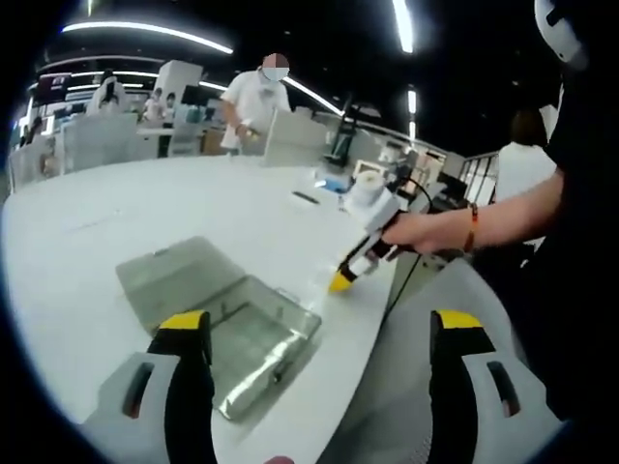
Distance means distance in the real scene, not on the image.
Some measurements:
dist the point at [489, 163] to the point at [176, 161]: 6.13 m.
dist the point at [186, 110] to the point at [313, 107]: 3.11 m.
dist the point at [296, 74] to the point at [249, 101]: 3.70 m.
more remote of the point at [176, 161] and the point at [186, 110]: The point at [186, 110].
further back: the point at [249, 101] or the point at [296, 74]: The point at [296, 74].
